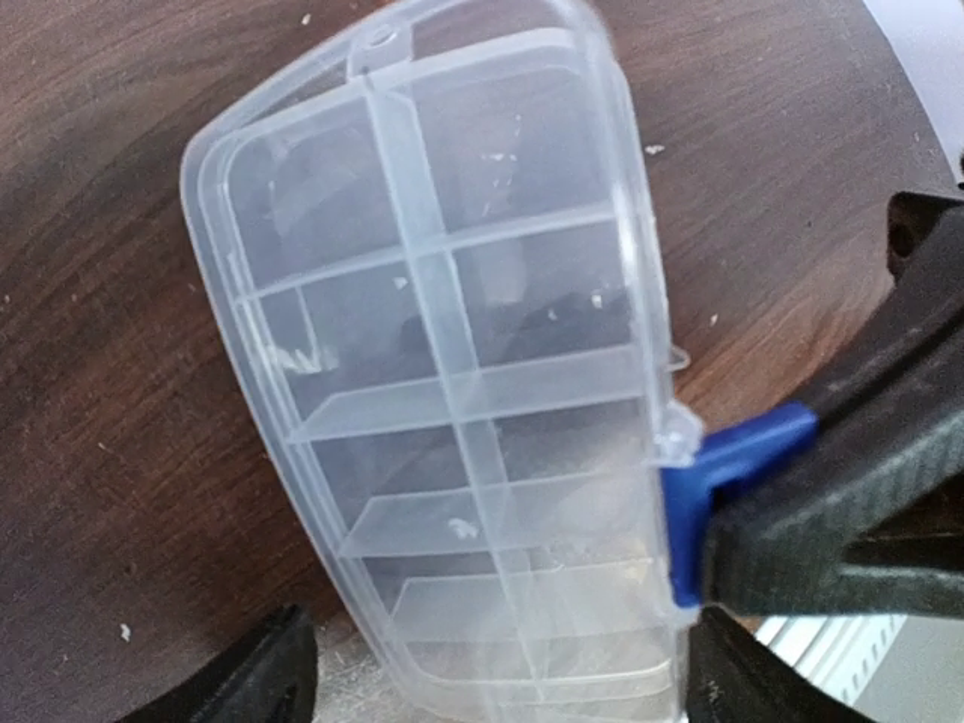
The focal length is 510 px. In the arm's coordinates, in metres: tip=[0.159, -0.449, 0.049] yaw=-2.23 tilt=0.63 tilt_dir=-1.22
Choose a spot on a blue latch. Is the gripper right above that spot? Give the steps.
Blue latch: at (738, 455)
Going straight down, the gripper lands at: (449, 585)
Offset right in the image ≈ 0.006 m
Offset up in the image ≈ 0.039 m
Image right, in the arm's axes = (cos(yaw), sin(yaw)) = (cos(-2.23), sin(-2.23)) = (-0.612, -0.790)
Image up, in the arm's axes = (-sin(yaw), cos(yaw)) = (0.790, -0.612)
Move = offset right × image right + offset up × image up = 0.006 × (-0.612, -0.790) + 0.039 × (0.790, -0.612) = (0.027, -0.029) m
Target = tip + move = (0.159, -0.449) + (0.027, -0.029) = (0.186, -0.478) m
Length of the move = √(0.027² + (-0.029)²) = 0.040 m
Lined up (within 0.02 m)? 0.040 ≥ 0.02, so no
